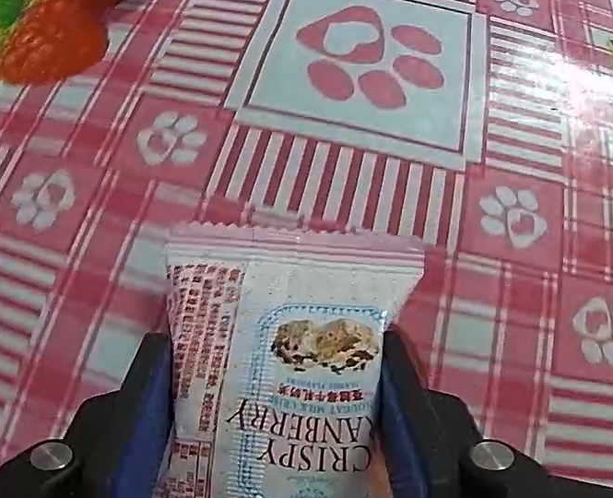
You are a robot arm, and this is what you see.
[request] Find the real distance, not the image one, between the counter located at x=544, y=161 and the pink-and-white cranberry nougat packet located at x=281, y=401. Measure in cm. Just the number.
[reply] 10.4
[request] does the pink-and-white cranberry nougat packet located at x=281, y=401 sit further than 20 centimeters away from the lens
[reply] No
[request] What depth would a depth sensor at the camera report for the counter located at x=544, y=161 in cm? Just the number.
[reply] 15.3
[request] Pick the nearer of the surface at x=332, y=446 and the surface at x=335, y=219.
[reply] surface at x=332, y=446
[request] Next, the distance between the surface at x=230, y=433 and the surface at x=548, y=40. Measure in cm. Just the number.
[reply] 16.2
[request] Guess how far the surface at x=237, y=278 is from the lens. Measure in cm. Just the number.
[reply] 11.5
